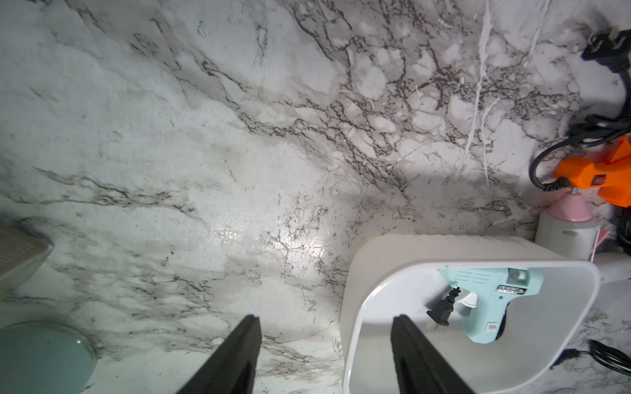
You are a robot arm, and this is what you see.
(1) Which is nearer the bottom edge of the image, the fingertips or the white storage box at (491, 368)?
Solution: the white storage box at (491, 368)
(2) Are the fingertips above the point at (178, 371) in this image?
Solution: yes
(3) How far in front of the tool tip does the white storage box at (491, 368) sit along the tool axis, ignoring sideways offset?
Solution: 8.9cm
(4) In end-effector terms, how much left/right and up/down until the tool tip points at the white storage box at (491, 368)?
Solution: right: 20.4cm, then down: 20.1cm
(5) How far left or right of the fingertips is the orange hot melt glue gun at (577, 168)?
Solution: right: 24.6cm
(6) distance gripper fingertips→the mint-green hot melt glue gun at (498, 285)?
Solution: 21.5cm
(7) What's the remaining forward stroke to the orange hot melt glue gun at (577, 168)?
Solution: 14.1cm
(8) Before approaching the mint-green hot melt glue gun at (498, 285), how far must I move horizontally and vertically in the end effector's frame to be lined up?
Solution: right: 17.4cm, then down: 8.1cm
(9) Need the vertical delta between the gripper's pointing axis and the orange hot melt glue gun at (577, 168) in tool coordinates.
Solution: up: 1.8cm
